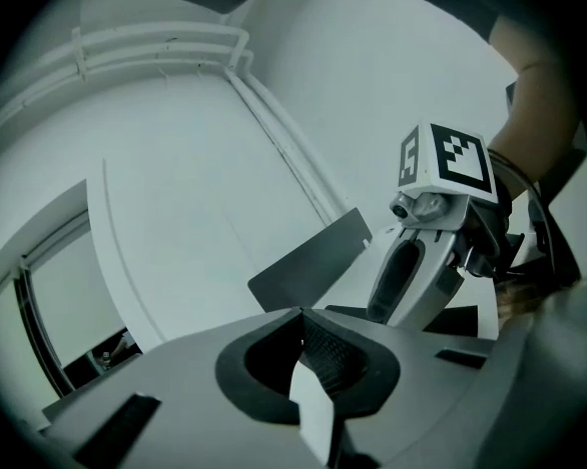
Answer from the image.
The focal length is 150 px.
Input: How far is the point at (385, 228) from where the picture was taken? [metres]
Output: 0.96 m.
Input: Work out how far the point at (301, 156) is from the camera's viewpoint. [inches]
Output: Maybe 39 in.
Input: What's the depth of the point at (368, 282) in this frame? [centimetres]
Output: I'd say 55 cm.
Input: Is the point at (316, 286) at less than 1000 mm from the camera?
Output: yep
